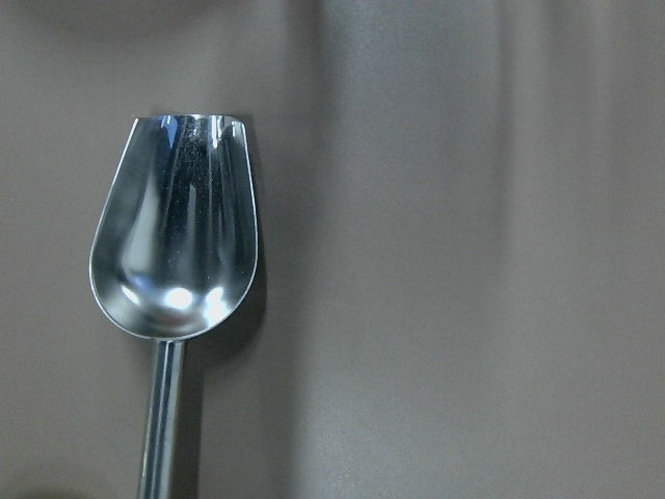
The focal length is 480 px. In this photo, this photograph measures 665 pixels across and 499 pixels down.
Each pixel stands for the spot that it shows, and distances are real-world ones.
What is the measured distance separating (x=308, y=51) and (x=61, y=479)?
1.073 ft

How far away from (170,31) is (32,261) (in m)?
0.179

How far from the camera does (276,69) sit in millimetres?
319

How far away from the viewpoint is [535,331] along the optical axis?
0.311 m

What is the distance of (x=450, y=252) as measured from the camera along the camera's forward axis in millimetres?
314

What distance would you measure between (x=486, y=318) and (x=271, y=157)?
176 millimetres

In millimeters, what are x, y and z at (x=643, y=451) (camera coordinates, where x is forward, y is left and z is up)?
(308, -200, -131)

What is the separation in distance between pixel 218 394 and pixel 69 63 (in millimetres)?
243

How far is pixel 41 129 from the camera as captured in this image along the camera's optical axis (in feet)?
1.057

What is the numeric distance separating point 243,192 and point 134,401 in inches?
6.14

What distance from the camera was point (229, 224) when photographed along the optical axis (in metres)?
0.298

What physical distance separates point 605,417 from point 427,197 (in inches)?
7.19

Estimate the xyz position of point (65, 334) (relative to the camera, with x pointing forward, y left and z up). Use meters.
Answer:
(0.319, 0.178, -0.057)

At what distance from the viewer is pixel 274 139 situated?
31.9cm

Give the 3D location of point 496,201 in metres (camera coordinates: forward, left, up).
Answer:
(0.314, -0.106, 0.031)

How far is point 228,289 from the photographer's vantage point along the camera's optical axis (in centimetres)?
29.1

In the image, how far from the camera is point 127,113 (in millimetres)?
321

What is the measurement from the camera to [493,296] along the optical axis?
1.026 ft
